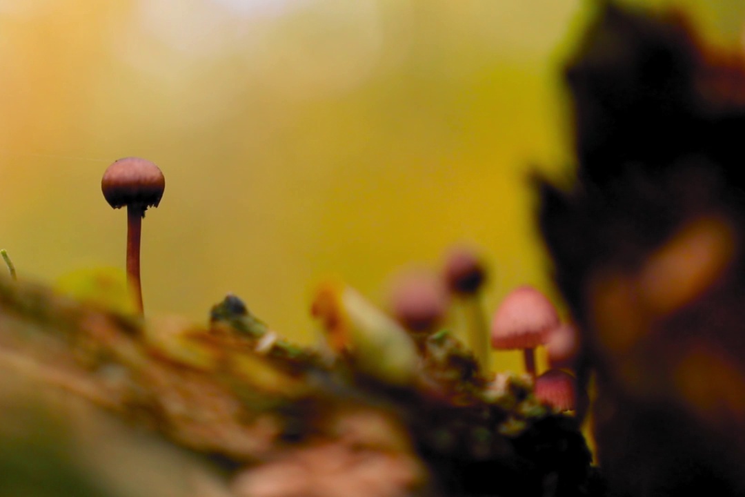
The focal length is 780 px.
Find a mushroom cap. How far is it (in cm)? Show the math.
Position in the image: (523, 320)
Opposite edges: (492, 346), (548, 299)
Apparent size = sqrt((548 - 492)**2 + (346 - 299)**2) = 73 px
True size ~ 1.1 cm
Distance from the camera = focal length * true size / apparent size = 780 * 1.1 / 73 = 11.8 cm
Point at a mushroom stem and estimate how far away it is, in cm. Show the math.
Position in the image: (134, 255)
Opposite edges: (133, 204), (138, 313)
Apparent size = sqrt((138 - 133)**2 + (313 - 204)**2) = 109 px
True size ~ 1.5 cm
Distance from the camera = focal length * true size / apparent size = 780 * 1.5 / 109 = 10.7 cm
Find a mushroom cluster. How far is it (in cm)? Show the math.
Position in the image: (533, 333)
Opposite edges: (511, 292), (572, 408)
Apparent size = sqrt((572 - 511)**2 + (408 - 292)**2) = 131 px
True size ~ 2.0 cm
Distance from the camera = focal length * true size / apparent size = 780 * 2.0 / 131 = 11.9 cm
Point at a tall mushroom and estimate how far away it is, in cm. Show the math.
Position in the image: (136, 200)
Opposite edges: (132, 157), (140, 313)
Apparent size = sqrt((140 - 132)**2 + (313 - 157)**2) = 156 px
True size ~ 2.1 cm
Distance from the camera = focal length * true size / apparent size = 780 * 2.1 / 156 = 10.5 cm
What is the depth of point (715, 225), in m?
0.073
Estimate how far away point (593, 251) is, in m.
0.079
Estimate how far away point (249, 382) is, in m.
0.068
